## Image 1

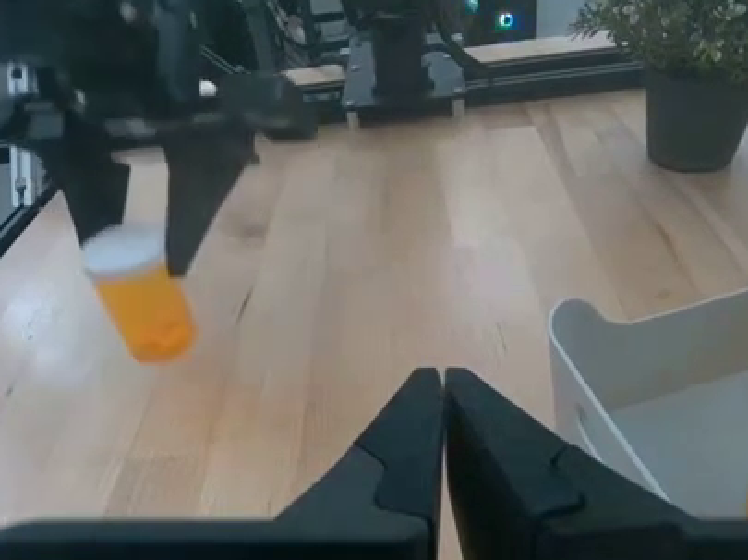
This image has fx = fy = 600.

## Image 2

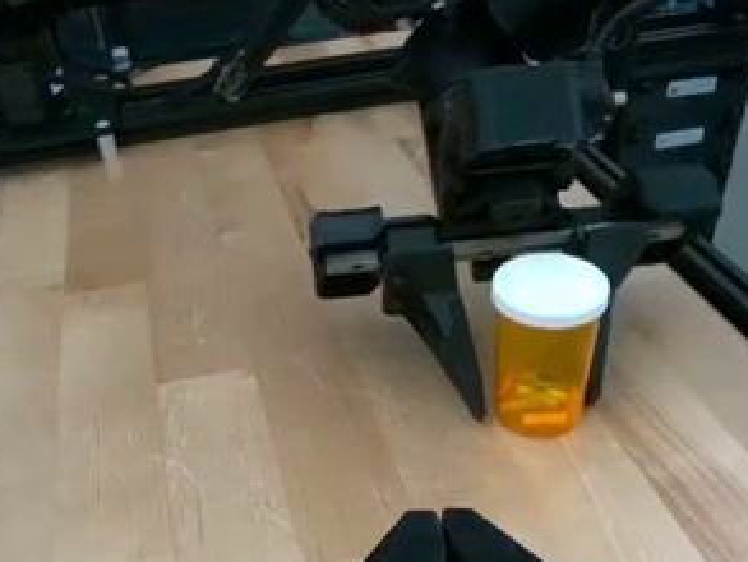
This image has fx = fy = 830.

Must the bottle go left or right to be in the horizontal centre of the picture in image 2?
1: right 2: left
2
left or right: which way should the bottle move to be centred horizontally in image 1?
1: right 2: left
1
